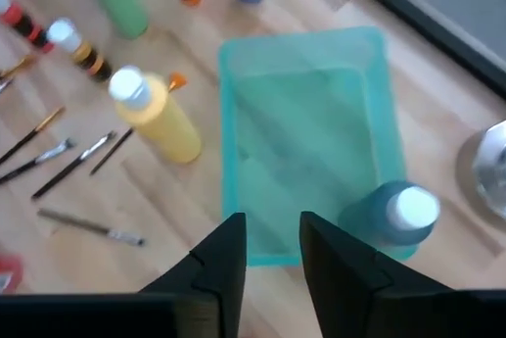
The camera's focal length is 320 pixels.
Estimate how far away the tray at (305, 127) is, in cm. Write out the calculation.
Physical size: about 22.0 cm
Opposite edges: (222, 156), (399, 139)
Size in the image = sqrt((399 - 222)^2 + (156 - 139)^2) = 178 px
Distance from the camera = focal length * physical size / size in the image = 320 * 22.0 / 178 = 39.6 cm
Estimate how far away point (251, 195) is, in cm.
39.1
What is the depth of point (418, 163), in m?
0.383
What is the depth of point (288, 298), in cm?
36.1
